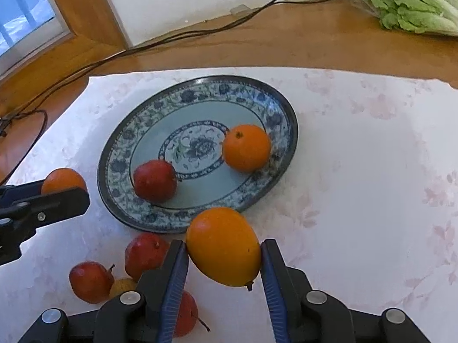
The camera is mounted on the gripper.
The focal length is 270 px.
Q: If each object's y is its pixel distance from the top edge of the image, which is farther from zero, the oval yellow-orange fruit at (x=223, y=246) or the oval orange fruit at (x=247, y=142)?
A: the oval yellow-orange fruit
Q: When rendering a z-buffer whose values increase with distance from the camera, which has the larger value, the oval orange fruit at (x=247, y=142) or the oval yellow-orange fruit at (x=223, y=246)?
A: the oval orange fruit
